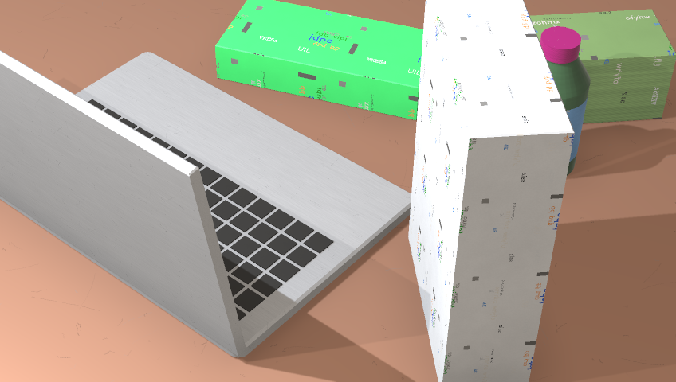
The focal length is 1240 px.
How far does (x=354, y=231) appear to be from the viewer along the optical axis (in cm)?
92.3

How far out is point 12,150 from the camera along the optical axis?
86.6cm

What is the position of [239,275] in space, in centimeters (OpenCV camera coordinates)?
(-7.1, 6.1, 88.5)

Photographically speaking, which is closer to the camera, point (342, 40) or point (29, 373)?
point (29, 373)

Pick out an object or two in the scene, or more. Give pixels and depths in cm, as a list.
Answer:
- laptop (159,203): 75.1 cm

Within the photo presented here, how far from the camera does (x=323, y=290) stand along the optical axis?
2.930 ft

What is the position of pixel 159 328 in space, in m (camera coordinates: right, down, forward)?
(-0.125, 0.096, 0.864)

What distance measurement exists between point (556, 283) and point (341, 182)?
184 millimetres

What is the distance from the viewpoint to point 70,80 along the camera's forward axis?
42.34 inches

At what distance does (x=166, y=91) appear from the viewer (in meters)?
1.05

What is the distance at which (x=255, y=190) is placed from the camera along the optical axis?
955mm

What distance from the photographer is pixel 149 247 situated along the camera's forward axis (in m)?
0.81

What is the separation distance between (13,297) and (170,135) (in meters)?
0.20

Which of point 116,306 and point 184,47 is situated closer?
point 116,306

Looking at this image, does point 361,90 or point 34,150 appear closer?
point 34,150

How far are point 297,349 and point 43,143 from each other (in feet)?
0.73

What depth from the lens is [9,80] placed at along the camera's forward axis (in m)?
0.78

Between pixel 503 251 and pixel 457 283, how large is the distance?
36mm
